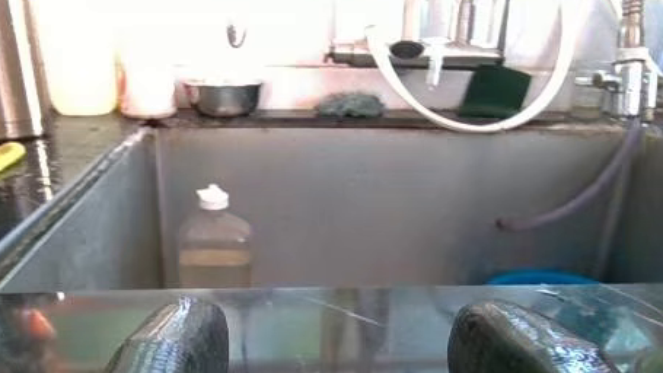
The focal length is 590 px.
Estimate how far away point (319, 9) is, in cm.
62.5
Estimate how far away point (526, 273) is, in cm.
67.9
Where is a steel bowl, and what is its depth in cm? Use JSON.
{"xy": [223, 99], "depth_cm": 59.7}
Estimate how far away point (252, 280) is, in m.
0.662
